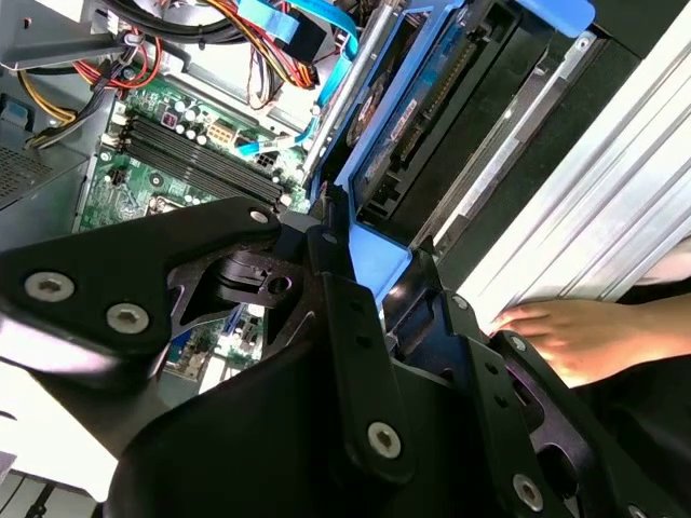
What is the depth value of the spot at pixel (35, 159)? 32.8 cm
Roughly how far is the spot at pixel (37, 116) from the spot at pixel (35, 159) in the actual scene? 4.5 cm
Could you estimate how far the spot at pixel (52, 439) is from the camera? 6.3 cm
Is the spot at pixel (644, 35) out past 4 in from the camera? yes
